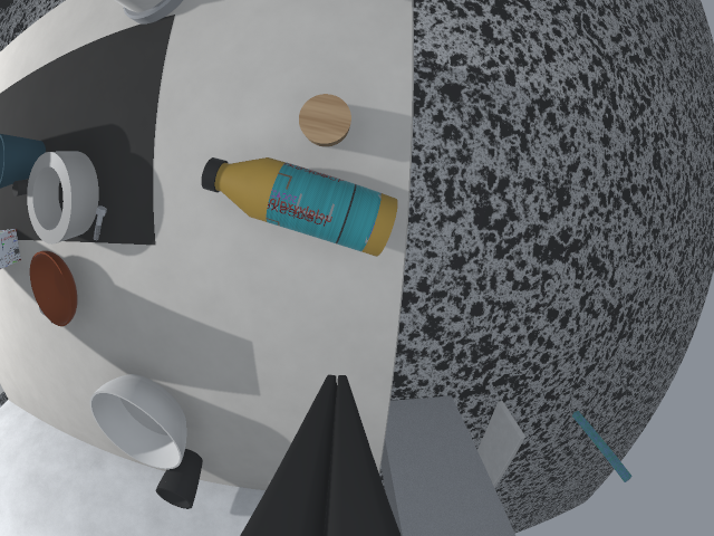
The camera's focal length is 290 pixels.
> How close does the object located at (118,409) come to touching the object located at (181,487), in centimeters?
1.3
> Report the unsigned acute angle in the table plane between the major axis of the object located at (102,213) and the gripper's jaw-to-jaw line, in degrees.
61
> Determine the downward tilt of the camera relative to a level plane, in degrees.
72
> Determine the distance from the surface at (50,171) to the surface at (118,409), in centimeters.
37.1
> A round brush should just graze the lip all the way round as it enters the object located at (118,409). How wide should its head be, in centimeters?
15.5
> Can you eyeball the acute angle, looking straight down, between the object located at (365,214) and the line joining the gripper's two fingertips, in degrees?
18
